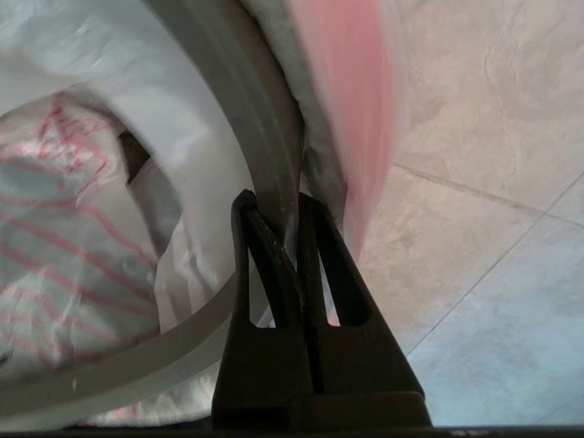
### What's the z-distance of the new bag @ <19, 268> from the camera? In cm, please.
18.3 cm.

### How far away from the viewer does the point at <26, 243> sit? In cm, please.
18.2 cm.

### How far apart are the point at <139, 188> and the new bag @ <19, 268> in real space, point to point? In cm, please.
7.3 cm.

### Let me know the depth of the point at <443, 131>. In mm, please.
388 mm.

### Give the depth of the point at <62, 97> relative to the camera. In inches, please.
6.7 in.

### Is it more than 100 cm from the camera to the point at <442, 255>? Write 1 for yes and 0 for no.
0

